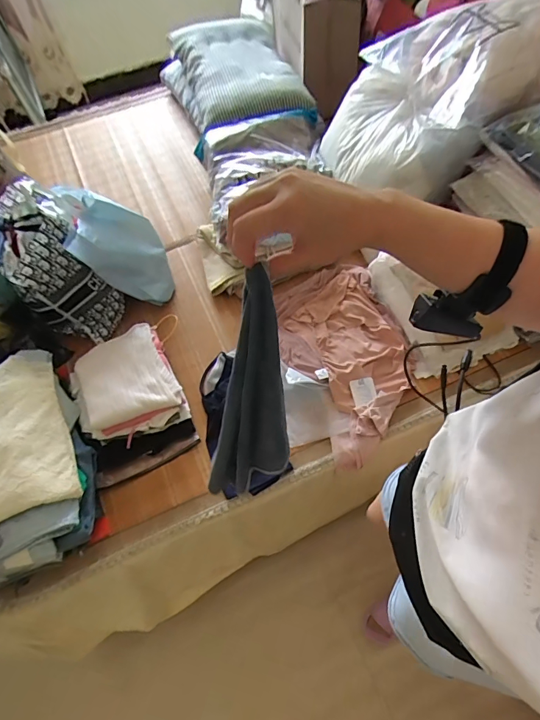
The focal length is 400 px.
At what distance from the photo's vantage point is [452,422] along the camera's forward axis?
1.449 feet

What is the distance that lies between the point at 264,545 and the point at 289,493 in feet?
0.839

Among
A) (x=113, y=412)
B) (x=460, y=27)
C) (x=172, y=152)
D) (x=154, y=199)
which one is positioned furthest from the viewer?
(x=172, y=152)

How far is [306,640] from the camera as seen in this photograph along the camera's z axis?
1.163m

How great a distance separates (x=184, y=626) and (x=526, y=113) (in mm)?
1664

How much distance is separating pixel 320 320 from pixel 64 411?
28.50 inches

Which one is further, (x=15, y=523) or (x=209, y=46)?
(x=209, y=46)

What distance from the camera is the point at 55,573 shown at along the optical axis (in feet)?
3.013

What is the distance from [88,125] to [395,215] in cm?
199.3

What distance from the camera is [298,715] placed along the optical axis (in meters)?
1.065

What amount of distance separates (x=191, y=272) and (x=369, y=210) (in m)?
1.108

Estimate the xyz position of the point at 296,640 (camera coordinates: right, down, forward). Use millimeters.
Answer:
(84, 898, 1165)

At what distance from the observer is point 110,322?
129.1 cm

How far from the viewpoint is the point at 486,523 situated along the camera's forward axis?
1.071 feet

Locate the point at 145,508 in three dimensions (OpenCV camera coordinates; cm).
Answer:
(-30.0, 36.9, 97.1)

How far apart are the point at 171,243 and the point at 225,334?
488mm

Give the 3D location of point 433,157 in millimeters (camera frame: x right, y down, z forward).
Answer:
(441, -524, 1134)

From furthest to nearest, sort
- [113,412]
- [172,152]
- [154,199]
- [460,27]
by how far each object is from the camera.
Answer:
1. [172,152]
2. [154,199]
3. [460,27]
4. [113,412]

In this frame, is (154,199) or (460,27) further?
(154,199)

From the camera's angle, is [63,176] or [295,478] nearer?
[295,478]

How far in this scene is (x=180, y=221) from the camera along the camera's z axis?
154.7cm

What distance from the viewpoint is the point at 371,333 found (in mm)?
1166

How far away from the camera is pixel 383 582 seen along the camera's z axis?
46.16 inches
